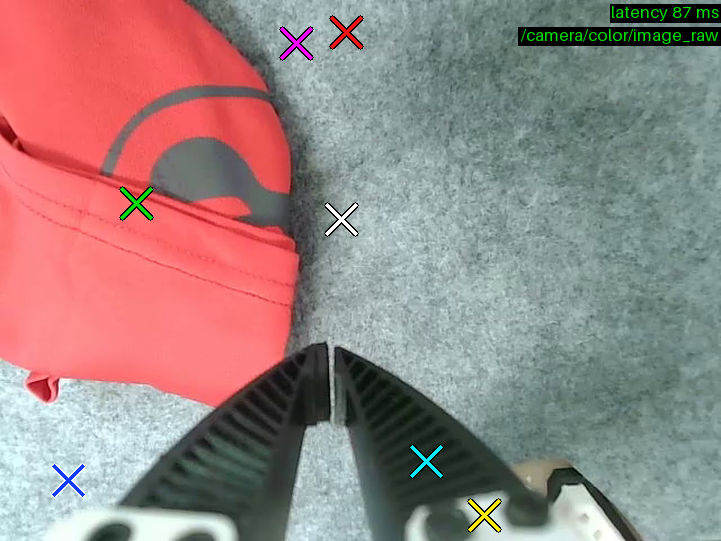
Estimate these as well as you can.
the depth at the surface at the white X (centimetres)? 22.0 cm
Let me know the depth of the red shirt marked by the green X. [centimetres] 16.9 cm
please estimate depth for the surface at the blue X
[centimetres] 26.4 cm
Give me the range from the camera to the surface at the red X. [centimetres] 20.0 cm
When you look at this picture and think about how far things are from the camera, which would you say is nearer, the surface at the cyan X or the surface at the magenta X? The surface at the cyan X
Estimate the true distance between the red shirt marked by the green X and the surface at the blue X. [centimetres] 17.9 cm
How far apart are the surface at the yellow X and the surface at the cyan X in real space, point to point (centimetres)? 1.7 cm
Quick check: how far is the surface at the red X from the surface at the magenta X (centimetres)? 2.0 cm
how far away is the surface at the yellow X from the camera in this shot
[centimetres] 7.4 cm
